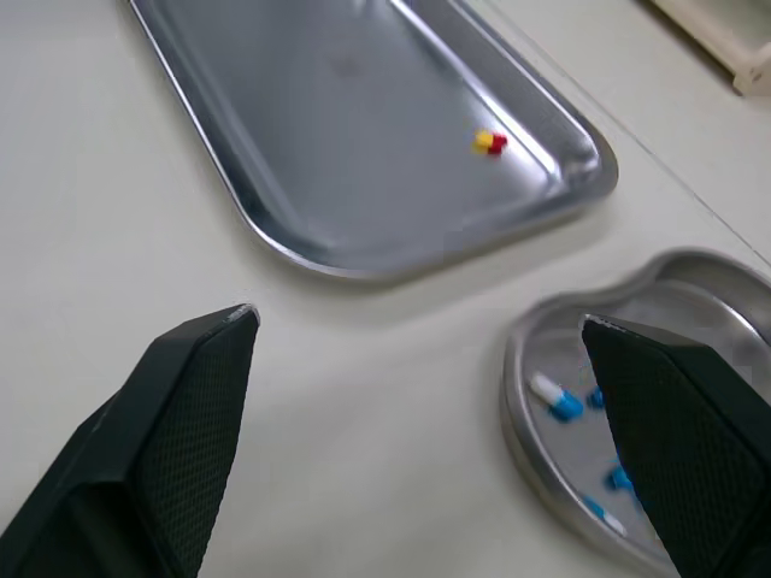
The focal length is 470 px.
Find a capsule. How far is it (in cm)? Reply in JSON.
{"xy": [566, 408], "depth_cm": 17.5}
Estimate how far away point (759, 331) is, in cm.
22.2
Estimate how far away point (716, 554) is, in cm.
6.3
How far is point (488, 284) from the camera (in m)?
0.214
